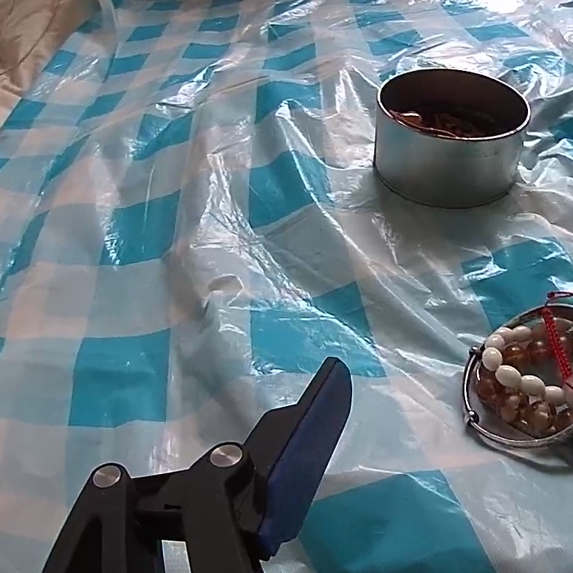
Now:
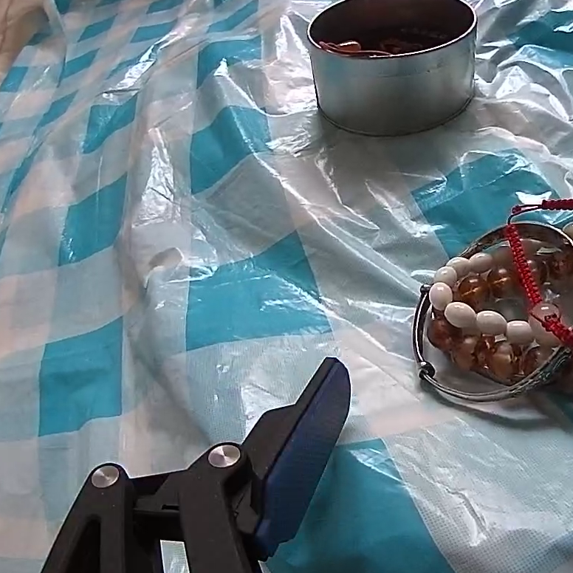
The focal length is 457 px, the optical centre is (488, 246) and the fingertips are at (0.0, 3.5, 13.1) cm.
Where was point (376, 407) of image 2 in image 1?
[431, 444]
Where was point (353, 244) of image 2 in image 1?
[408, 302]
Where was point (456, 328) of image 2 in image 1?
[503, 387]
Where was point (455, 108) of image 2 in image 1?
[500, 191]
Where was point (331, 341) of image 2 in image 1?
[386, 385]
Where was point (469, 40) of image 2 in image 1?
[521, 133]
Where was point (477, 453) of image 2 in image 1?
[518, 488]
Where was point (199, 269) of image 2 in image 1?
[259, 301]
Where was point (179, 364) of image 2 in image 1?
[246, 386]
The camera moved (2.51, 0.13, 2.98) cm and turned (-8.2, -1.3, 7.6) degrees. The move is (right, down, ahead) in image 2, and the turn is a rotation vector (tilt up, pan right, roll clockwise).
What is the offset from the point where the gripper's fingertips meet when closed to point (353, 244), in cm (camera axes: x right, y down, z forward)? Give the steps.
In image 1: (408, 302)
Lens distortion: small
Without the rotation = (408, 302) rotated by (8.2, 1.3, -7.6) degrees = (423, 246)
Disparity in x = 423 − 353 = 70 px
Pixels from centre = 423 − 488 = -65 px
Depth = (focal length × move right − pixels from centre × move ahead) ÷ disparity = (457 × 2.51 − (-65) × 2.98) ÷ 70 = (1147.07 − (-193.7)) ÷ 70 = 1340.77 ÷ 70 = 19.2 cm
Right of the camera ≈ -5.8 cm
Down from the camera ≈ -0.1 cm
From the fingertips = (right, down, depth) − fingertips = (-5.8, -0.1, 19.2) − (0.0, 3.5, 13.1) = (-5.8, -3.6, 6.1) cm
Between the fingers? no
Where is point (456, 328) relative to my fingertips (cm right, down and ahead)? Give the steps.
In image 1: (503, 387)
Lens distortion: small
Without the rotation = (503, 387) rotated by (8.2, 1.3, -7.6) degrees = (526, 315)
Disparity in x = 526 − 456 = 70 px
Pixels from centre = 526 − 488 = 38 px
Depth = (focal length × move right − pixels from centre × move ahead) ÷ disparity = (457 × 2.51 − 38 × 2.98) ÷ 70 = (1147.07 − 113.24) ÷ 70 = 1033.83 ÷ 70 = 14.8 cm
Right of the camera = (x − centre x) × depth ÷ focal length = (456 − 488) × 14.8 ÷ 457 = -1.0 cm
Down from the camera = (y − centre y) × depth ÷ focal length = (328 − 246) × 14.8 ÷ 457 = 2.7 cm
From the fingertips = (right, down, depth) − fingertips = (-1.0, 2.7, 14.8) − (0.0, 3.5, 13.1) = (-1.0, -0.8, 1.7) cm
Between the fingers? no
